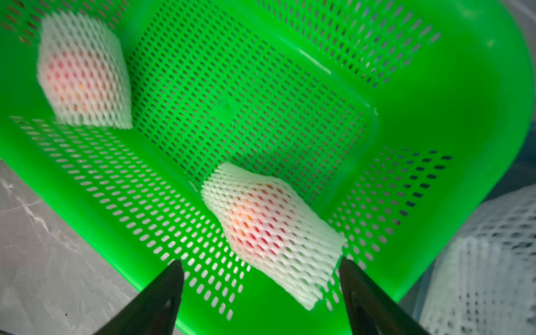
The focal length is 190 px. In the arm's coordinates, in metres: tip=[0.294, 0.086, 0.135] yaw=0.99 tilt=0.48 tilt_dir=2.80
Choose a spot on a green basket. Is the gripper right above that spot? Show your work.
Green basket: at (369, 100)
Where the gripper would land: (271, 235)
Offset right in the picture ≈ 0.097 m
Offset up in the picture ≈ 0.114 m
Picture right, in the arm's axes = (cos(yaw), sin(yaw)) = (cos(0.99), sin(0.99)) = (0.549, 0.836)
Picture up, in the arm's axes = (-sin(yaw), cos(yaw)) = (-0.836, 0.549)
Move = offset right · picture right + offset up · picture up = 0.097 · (0.549, 0.836) + 0.114 · (-0.836, 0.549) = (-0.042, 0.144) m
New position = tip + move = (0.294, 0.086) + (-0.042, 0.144) = (0.252, 0.230) m
Length of the move = √((-0.042)² + 0.144²) = 0.150 m
Lined up (within 0.02 m)? 0.150 ≥ 0.02, so no
